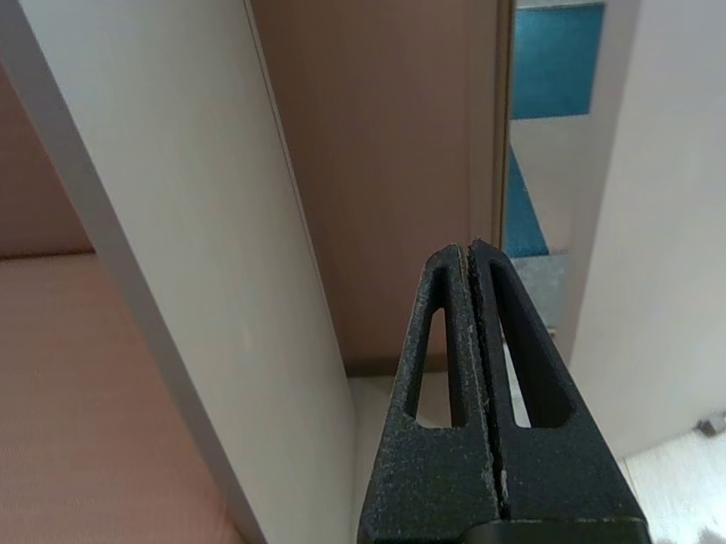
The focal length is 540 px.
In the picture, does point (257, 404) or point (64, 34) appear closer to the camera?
point (64, 34)

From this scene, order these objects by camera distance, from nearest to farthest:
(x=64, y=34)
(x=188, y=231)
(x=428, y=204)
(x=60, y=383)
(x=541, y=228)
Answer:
(x=64, y=34) → (x=188, y=231) → (x=60, y=383) → (x=428, y=204) → (x=541, y=228)

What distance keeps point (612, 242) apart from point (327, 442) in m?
0.469

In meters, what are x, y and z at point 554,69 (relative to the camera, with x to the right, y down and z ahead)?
(0.649, -0.688, 1.808)

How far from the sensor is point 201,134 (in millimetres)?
443

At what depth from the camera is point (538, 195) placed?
1.438 metres

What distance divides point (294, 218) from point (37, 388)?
33.6 centimetres

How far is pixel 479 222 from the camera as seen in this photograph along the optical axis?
830mm

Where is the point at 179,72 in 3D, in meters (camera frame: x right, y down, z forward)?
(-0.133, -0.145, 0.413)

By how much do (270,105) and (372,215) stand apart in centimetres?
24.8

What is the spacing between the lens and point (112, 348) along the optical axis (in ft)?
2.041

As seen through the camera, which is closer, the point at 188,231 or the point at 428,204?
the point at 188,231

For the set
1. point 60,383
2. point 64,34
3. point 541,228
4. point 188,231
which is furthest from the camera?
point 541,228

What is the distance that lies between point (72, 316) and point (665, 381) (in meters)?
0.775

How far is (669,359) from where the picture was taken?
2.273 feet

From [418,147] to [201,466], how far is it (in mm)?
511

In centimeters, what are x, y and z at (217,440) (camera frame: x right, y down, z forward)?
(-10.6, 12.4, 40.9)

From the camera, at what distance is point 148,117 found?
0.361m

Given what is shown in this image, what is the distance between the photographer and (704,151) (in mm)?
478

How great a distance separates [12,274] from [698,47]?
812mm

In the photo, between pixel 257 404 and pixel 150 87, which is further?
pixel 257 404

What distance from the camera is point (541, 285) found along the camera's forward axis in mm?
1232

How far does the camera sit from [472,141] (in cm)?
75.9
